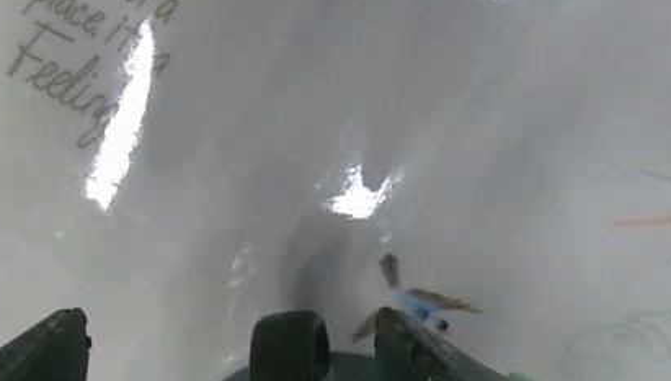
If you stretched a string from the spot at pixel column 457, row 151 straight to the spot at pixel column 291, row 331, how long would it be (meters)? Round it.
0.05 m
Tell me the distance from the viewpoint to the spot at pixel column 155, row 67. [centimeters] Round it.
15 cm
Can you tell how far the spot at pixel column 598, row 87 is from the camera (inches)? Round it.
6 in
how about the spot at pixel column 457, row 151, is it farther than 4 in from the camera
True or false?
True
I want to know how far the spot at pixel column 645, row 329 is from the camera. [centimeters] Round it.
19 cm
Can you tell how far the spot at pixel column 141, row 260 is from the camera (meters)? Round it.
0.18 m
